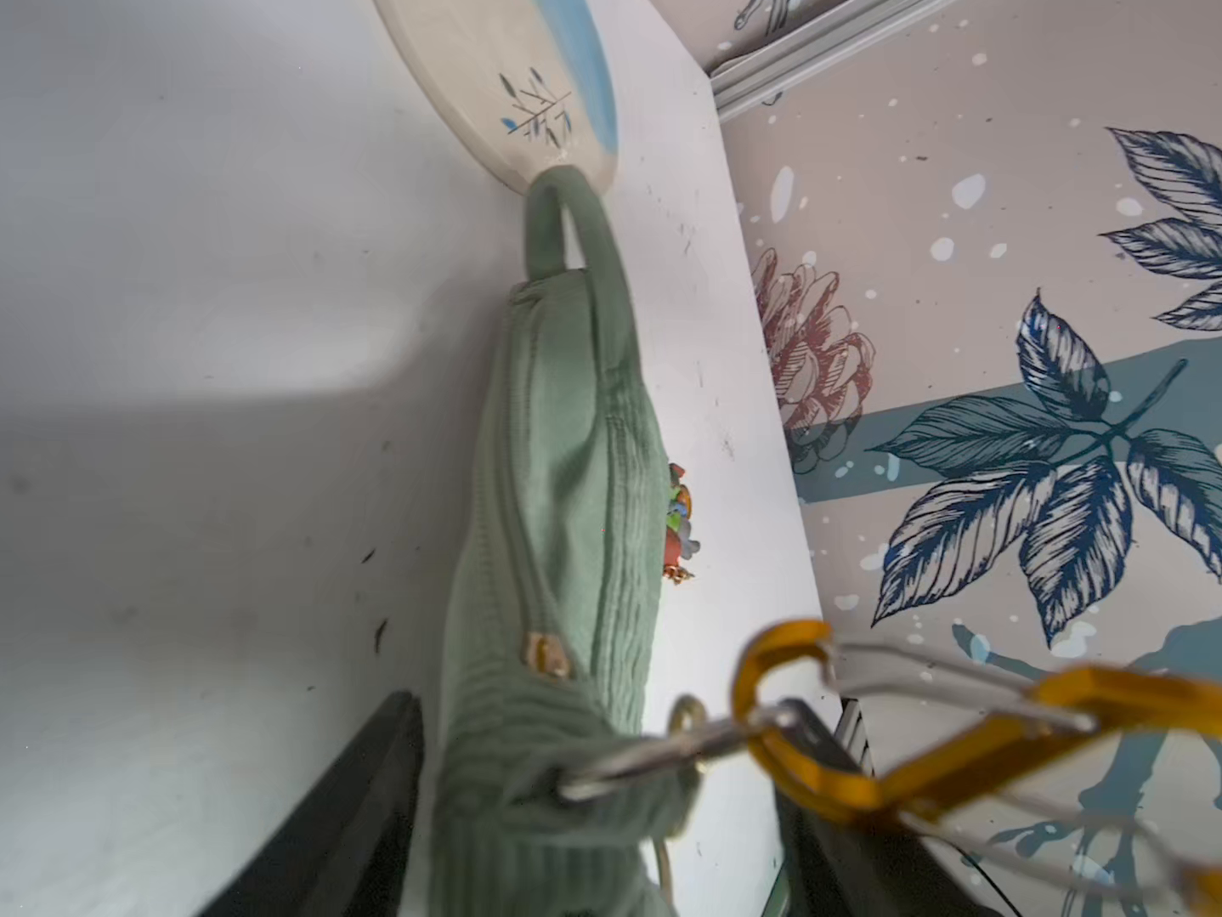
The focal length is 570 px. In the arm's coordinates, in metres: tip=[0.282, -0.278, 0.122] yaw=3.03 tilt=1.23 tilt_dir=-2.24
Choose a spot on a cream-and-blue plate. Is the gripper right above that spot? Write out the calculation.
Cream-and-blue plate: pixel (467, 30)
Spot straight below the gripper: (602, 719)
Gap right in the picture ≈ 0.024 m (measured parallel to the ground, though from here the point appears left of the landing spot)
Gap up in the picture ≈ 0.282 m
Picture right, in the arm's axes = (cos(yaw), sin(yaw)) = (cos(3.03), sin(3.03)) = (-0.994, 0.111)
Picture up, in the arm's axes = (-sin(yaw), cos(yaw)) = (-0.111, -0.994)
Move = gap right × picture right + gap up × picture up = 0.024 × (-0.994, 0.111) + 0.282 × (-0.111, -0.994) = (-0.055, -0.278) m
Goal = tip + move = (0.282, -0.278) + (-0.055, -0.278) = (0.227, -0.556) m
Length of the move = √((-0.055)² + (-0.278)²) = 0.283 m
Lined up (within 0.02 m)? 0.283 ≥ 0.02, so no
